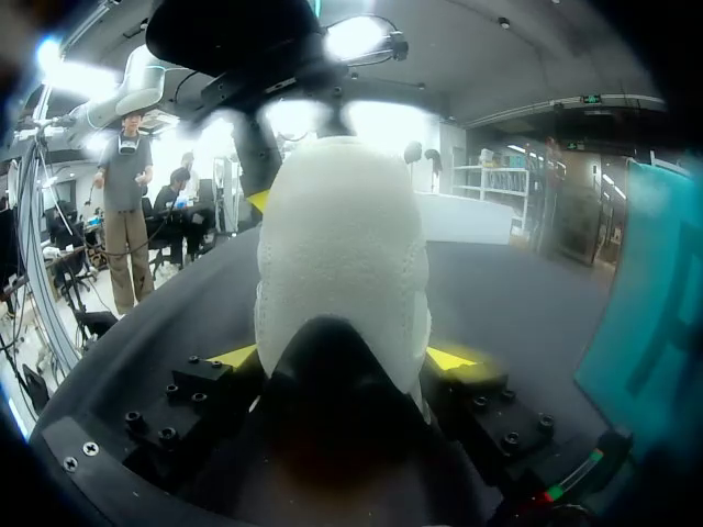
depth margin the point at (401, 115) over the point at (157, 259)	194 cm.
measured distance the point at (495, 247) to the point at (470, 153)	508 cm.
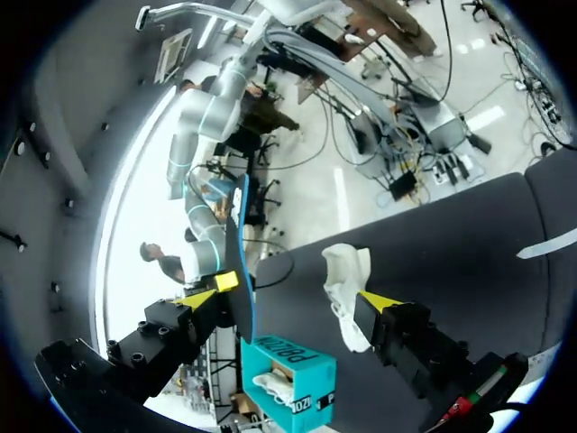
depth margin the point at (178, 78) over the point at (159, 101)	40 cm.
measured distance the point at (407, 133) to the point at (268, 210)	229 cm.
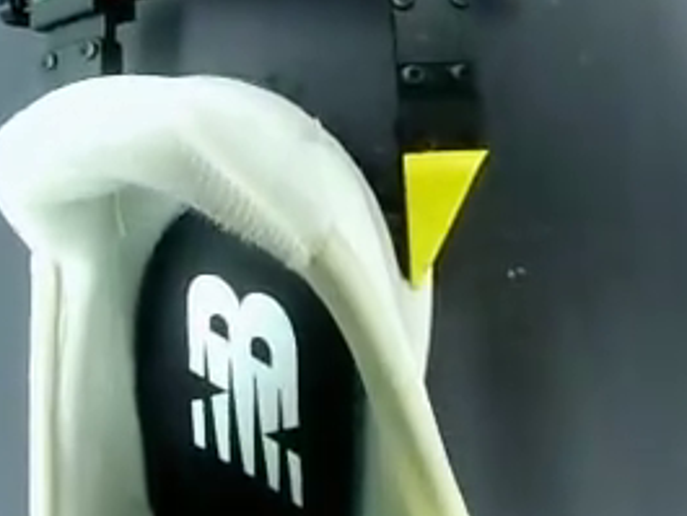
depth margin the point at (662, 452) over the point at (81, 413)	6 cm.
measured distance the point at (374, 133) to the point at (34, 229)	12 cm.
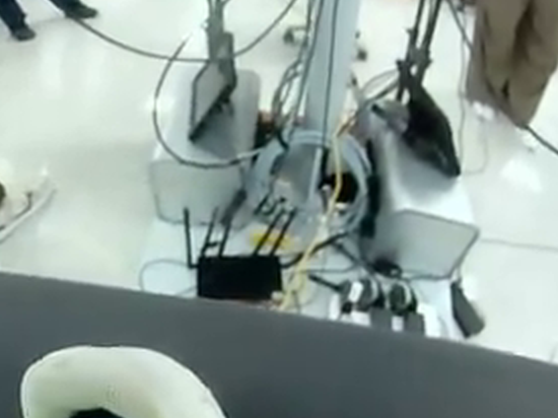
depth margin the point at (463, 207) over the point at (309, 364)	73 cm.
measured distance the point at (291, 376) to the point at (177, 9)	252 cm.
